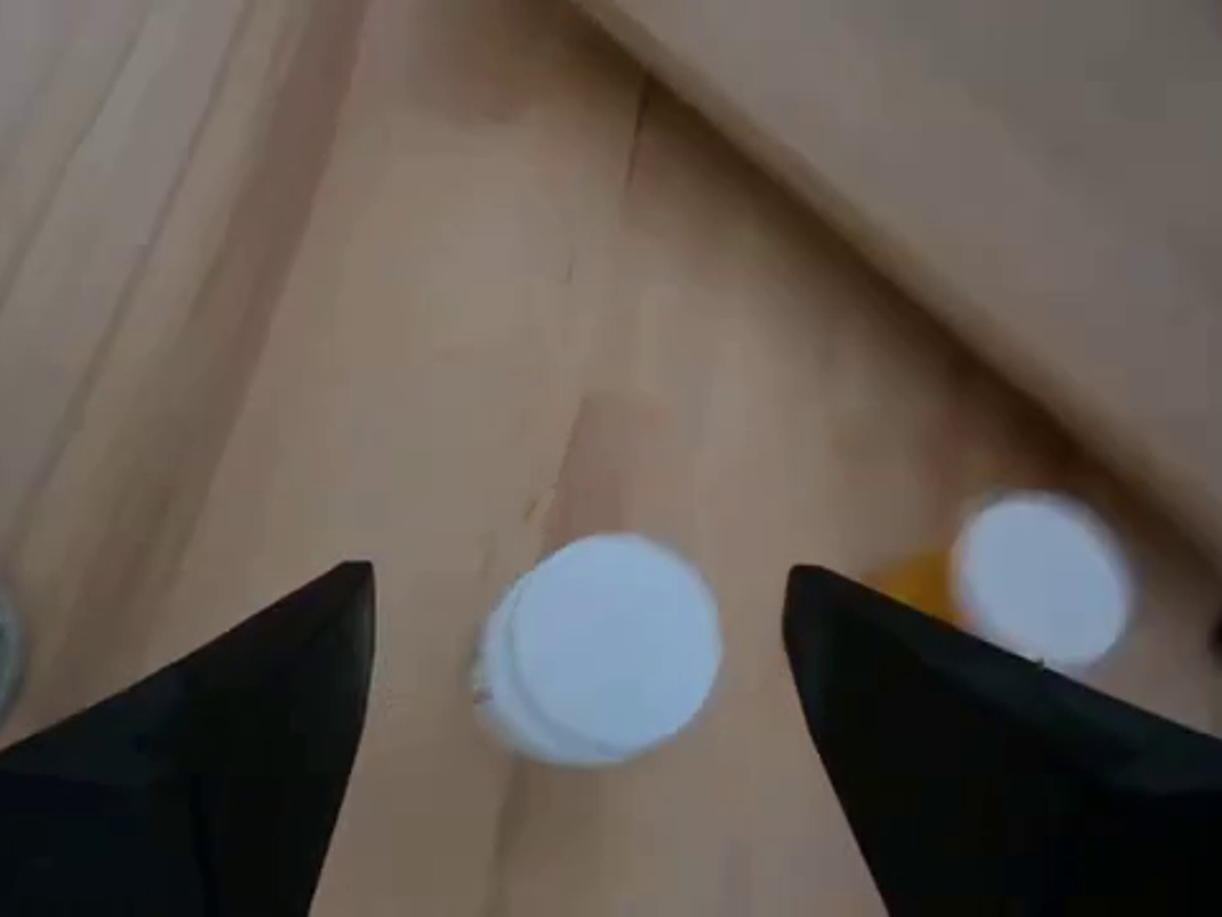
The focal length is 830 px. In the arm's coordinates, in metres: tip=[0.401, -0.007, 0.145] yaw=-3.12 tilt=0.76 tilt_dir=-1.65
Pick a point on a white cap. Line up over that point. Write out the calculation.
White cap: at (1042, 587)
Going straight down, the gripper lands at: (542, 682)
Offset right in the picture ≈ 0.135 m
Offset up in the picture ≈ 0.030 m
Picture right, in the arm's axes = (cos(yaw), sin(yaw)) = (cos(-3.12), sin(-3.12)) = (-1.000, -0.022)
Picture up, in the arm's axes = (-sin(yaw), cos(yaw)) = (0.022, -1.000)
Move = offset right × picture right + offset up × picture up = 0.135 × (-1.000, -0.022) + 0.030 × (0.022, -1.000) = (-0.134, -0.033) m
Target = tip + move = (0.401, -0.007) + (-0.134, -0.033) = (0.267, -0.040) m
Length of the move = √((-0.134)² + (-0.033)²) = 0.138 m
Lined up before moving (within 0.02 m)? 0.138 ≥ 0.02, so no
